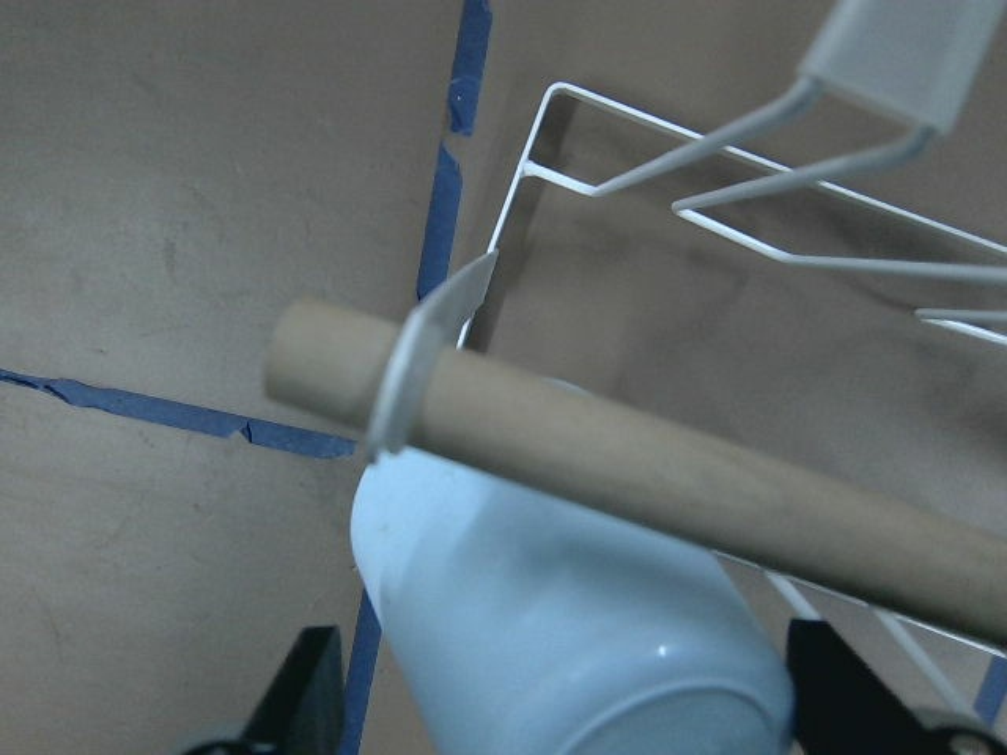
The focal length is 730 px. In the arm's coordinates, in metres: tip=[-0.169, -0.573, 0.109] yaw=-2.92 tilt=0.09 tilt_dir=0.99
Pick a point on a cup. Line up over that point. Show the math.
Cup: pixel (551, 628)
Going straight down, the gripper lands at: (558, 490)
Error right in the image ≈ -0.003 m
Error up in the image ≈ 0.025 m (as if seen from straight overhead; perspective puts the point's pixel below the landing spot)
Image right, in the arm's axes = (cos(yaw), sin(yaw)) = (cos(-2.92), sin(-2.92)) = (-0.976, -0.220)
Image up, in the arm's axes = (-sin(yaw), cos(yaw)) = (0.220, -0.976)
Move = error right * image right + error up * image up = -0.003 * (-0.976, -0.220) + 0.025 * (0.220, -0.976) = (0.008, -0.024) m
Goal = tip + move = (-0.169, -0.573) + (0.008, -0.024) = (-0.161, -0.597) m
Distance to move = sqrt(0.008^2 + (-0.024)^2) = 0.025 m
Lined up already (within 0.02 m)? 0.025 >= 0.02, so no
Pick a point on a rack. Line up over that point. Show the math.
Rack: pixel (694, 143)
Going straight down, the gripper lands at: (558, 490)
Error right in the image ≈ 0.045 m
Error up in the image ≈ 0.121 m
Image right, in the arm's axes = (cos(yaw), sin(yaw)) = (cos(-2.92), sin(-2.92)) = (-0.976, -0.220)
Image up, in the arm's axes = (-sin(yaw), cos(yaw)) = (0.220, -0.976)
Move = error right * image right + error up * image up = 0.045 * (-0.976, -0.220) + 0.121 * (0.220, -0.976) = (-0.017, -0.128) m
Goal = tip + move = (-0.169, -0.573) + (-0.017, -0.128) = (-0.186, -0.701) m
Distance to move = sqrt((-0.017)^2 + (-0.128)^2) = 0.129 m
Lined up already (within 0.02 m)? 0.129 >= 0.02, so no
